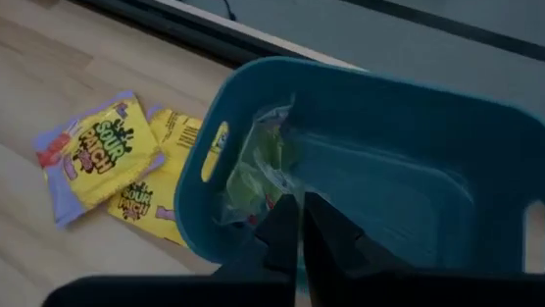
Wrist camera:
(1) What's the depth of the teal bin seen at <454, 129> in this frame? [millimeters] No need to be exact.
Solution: Roughly 167 millimeters.
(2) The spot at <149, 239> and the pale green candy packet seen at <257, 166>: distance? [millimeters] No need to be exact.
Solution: Approximately 87 millimeters.
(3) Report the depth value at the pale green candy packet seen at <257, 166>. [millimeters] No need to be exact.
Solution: It's 158 millimeters away.
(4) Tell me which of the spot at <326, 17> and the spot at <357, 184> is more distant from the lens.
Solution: The spot at <326, 17> is the more distant one.
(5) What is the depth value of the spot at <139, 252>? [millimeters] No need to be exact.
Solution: It's about 187 millimeters away.
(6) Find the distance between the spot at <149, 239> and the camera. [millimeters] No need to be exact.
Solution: The depth is 189 millimeters.
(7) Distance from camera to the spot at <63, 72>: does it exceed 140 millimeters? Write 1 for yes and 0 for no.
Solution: 1
